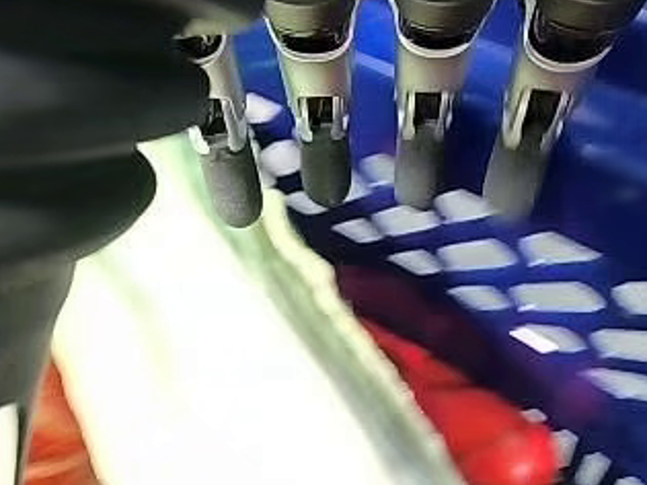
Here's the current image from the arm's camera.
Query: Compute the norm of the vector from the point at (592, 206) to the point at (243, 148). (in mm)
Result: 89 millimeters
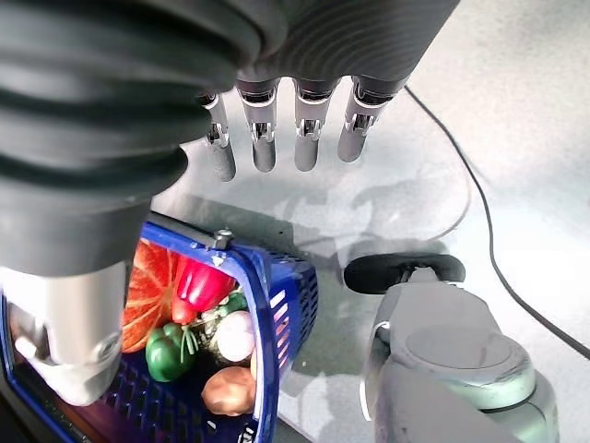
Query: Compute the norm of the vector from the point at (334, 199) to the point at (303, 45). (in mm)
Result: 548 millimeters
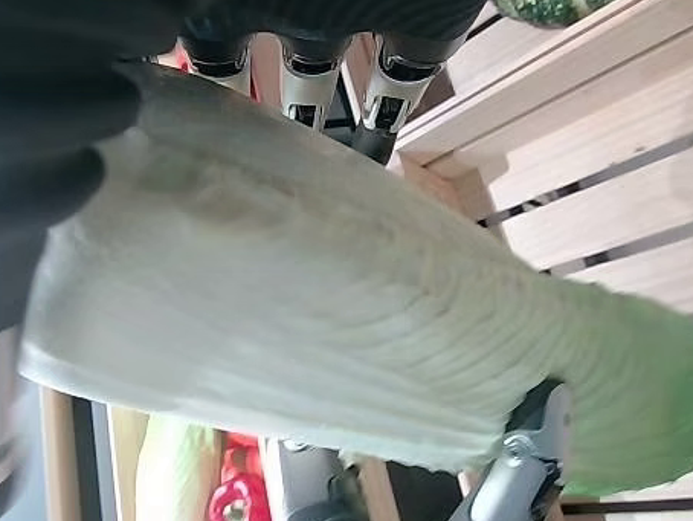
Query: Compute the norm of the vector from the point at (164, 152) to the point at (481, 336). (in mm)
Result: 127 millimeters
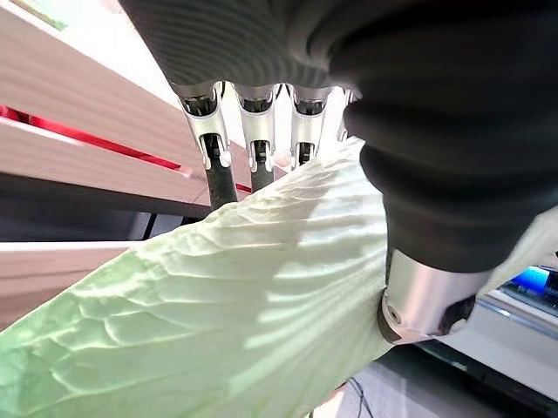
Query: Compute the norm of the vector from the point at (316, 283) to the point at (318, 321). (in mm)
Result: 14 millimeters
